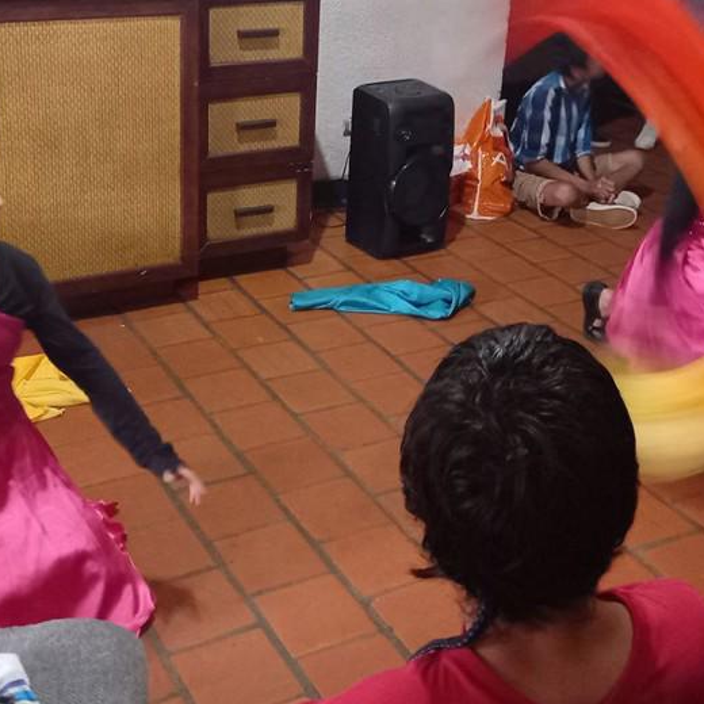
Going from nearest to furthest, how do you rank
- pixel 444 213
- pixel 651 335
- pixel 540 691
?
pixel 540 691
pixel 651 335
pixel 444 213

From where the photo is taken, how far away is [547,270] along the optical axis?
4.21 meters

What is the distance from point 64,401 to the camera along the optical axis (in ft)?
10.2

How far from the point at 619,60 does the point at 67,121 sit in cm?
170

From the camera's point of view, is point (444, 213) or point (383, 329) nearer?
point (383, 329)

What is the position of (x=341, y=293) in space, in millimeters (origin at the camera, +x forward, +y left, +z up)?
(3843, 34, 200)

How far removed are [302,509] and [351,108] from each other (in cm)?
230

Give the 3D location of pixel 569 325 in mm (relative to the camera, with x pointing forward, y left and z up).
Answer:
(3734, -709, 88)

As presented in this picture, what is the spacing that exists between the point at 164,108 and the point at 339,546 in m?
1.59

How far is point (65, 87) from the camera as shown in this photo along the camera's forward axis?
10.8 ft

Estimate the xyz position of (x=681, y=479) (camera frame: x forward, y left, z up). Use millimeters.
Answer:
(2935, -834, -321)

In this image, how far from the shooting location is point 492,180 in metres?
4.71

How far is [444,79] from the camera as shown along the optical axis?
4833 millimetres

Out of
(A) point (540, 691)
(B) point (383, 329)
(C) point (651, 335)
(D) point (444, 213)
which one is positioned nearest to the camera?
(A) point (540, 691)

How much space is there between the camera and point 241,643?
2.30m

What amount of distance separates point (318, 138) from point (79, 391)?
1871 millimetres

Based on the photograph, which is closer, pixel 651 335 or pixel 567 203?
pixel 651 335

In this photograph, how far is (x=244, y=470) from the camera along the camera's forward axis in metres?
2.87

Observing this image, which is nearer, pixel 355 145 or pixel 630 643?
pixel 630 643

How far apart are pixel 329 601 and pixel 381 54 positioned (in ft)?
9.28

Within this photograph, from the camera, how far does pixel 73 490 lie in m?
2.33

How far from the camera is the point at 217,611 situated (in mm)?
2386

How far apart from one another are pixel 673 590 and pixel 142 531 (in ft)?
5.69
